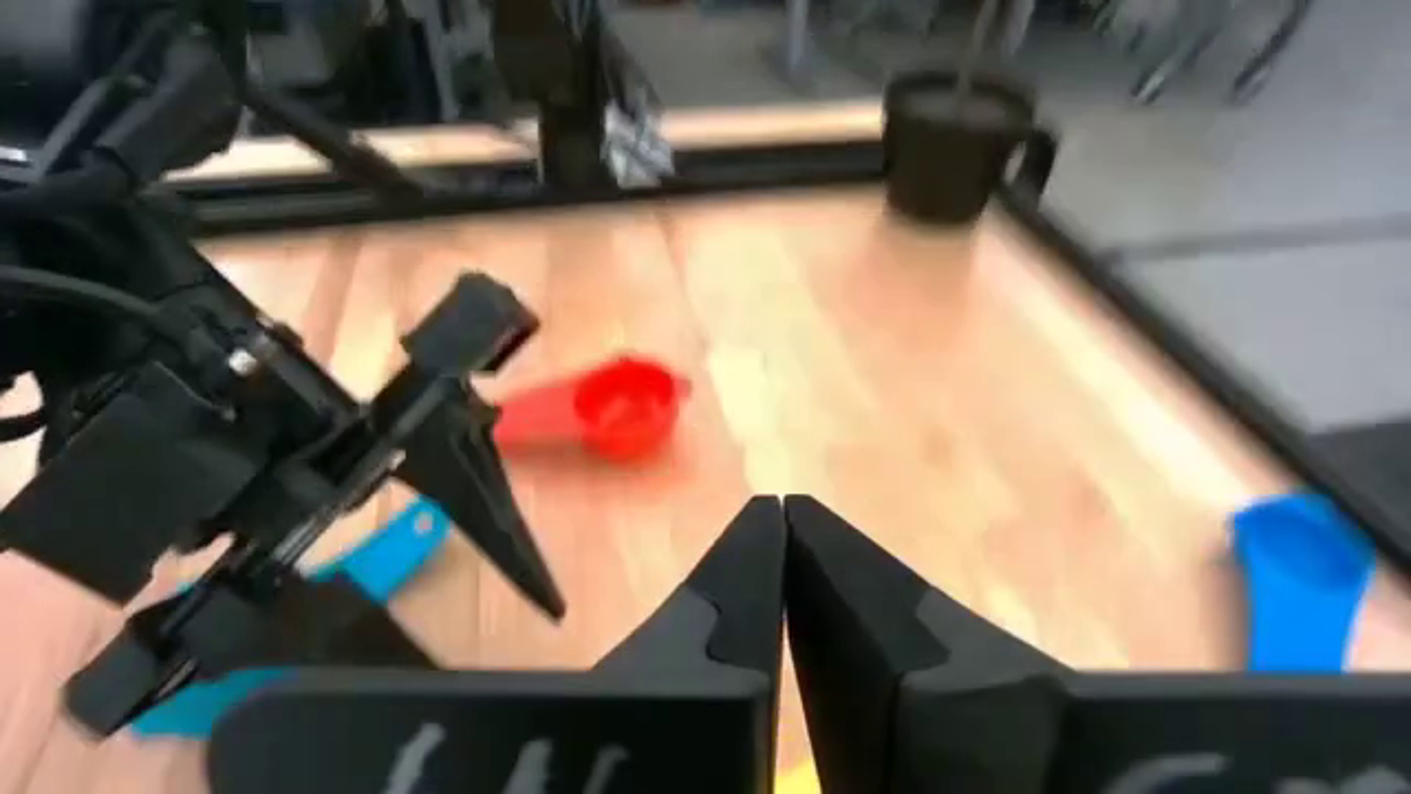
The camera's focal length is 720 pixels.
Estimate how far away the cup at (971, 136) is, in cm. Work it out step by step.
Physical size: about 10.5 cm
Edge pixels: (971, 82), (971, 221)
Apparent size = 221 - 82 = 139 px
Distance from the camera = focal length * physical size / apparent size = 720 * 10.5 / 139 = 54.4 cm
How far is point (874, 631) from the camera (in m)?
0.064
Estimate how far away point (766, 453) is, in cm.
39.7
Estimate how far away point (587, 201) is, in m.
0.591
